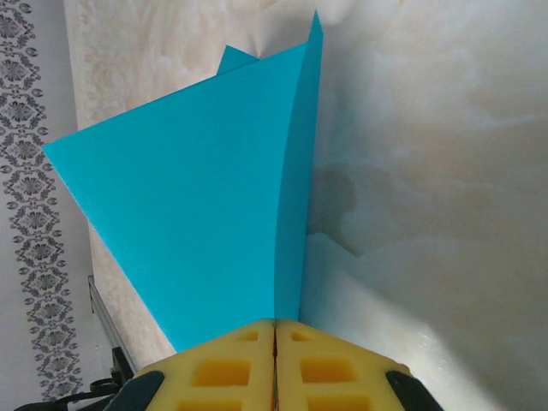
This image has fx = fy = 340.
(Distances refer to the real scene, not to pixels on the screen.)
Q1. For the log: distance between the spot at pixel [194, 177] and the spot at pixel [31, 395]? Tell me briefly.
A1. Somewhere around 76.3 cm.

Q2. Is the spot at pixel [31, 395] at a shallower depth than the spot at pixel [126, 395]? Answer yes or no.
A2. No.

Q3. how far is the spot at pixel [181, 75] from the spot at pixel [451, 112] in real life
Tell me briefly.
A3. About 15.9 cm apart.

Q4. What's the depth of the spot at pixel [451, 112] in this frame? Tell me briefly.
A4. Somewhere near 7.9 cm.

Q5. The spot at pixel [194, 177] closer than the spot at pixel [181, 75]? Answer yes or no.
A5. Yes.

